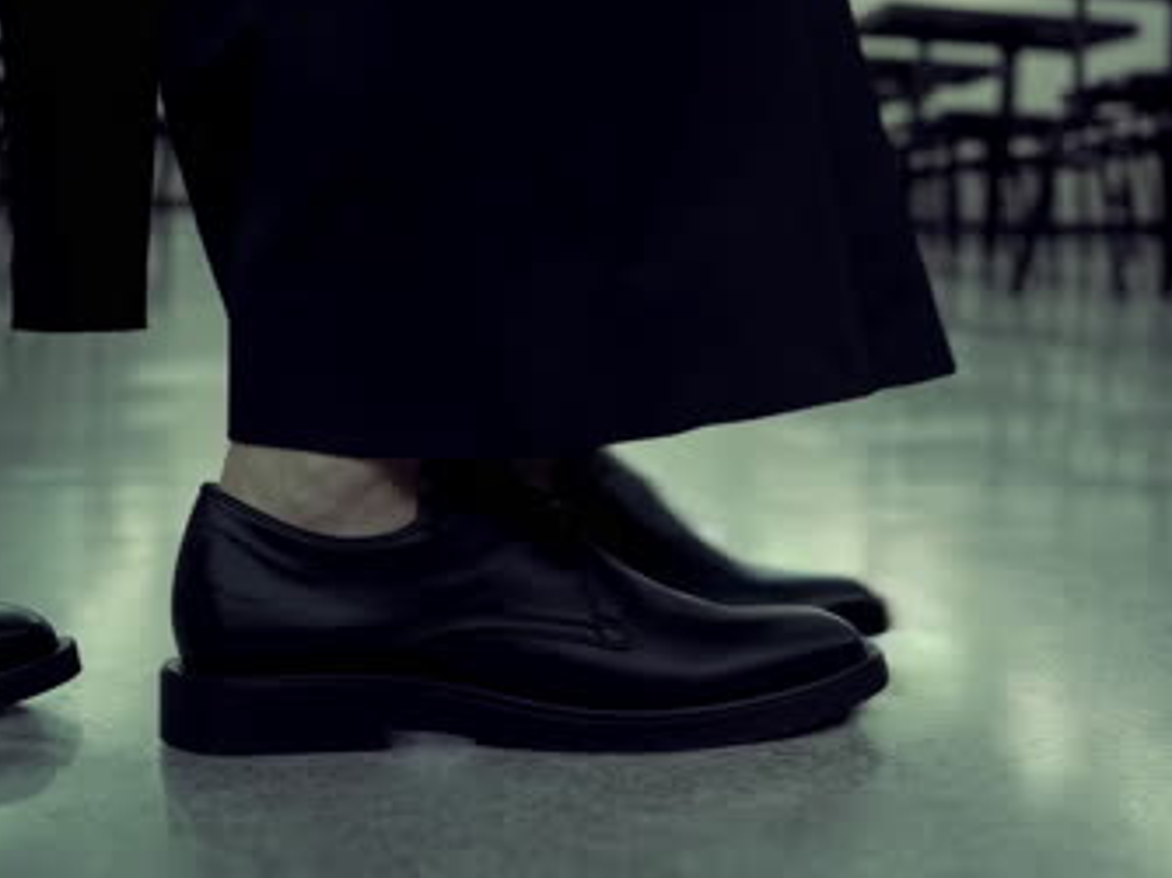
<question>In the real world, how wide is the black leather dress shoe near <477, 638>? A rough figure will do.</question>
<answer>9 cm</answer>
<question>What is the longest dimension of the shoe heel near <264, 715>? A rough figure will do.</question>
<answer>9 cm</answer>
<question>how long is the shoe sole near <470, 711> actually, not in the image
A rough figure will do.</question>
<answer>30 cm</answer>
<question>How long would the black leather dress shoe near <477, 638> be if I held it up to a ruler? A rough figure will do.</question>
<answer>30 cm</answer>
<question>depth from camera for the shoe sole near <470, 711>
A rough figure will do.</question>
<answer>94 cm</answer>
